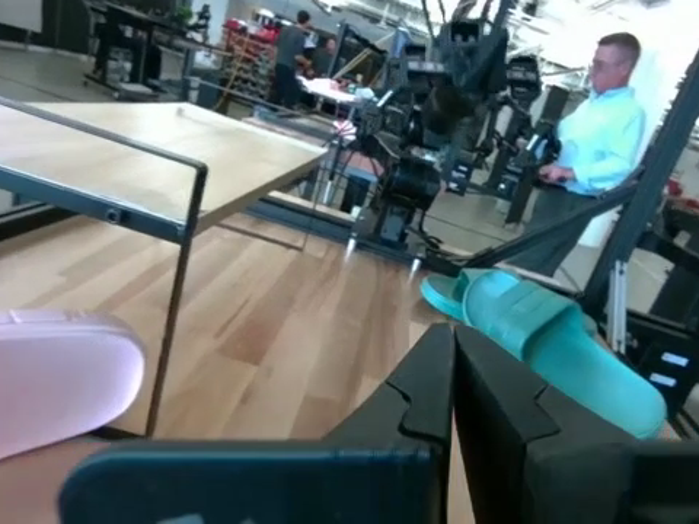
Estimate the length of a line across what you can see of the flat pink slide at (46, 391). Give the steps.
True size ≈ 6.8 cm
Edge pixels: (46, 310), (46, 444)
Size in pixels = 444 - 310 = 134 px
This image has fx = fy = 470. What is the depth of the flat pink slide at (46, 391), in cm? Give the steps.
Distance = focal length × true size / size in pixels = 470 × 6.8 / 134 = 23.9 cm
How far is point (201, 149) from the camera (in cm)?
41.1
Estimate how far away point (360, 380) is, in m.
0.42
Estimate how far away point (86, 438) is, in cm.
27.6
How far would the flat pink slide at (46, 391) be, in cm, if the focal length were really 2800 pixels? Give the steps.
Distance = focal length × true size / size in pixels = 2800 × 6.8 / 134 = 142.1 cm
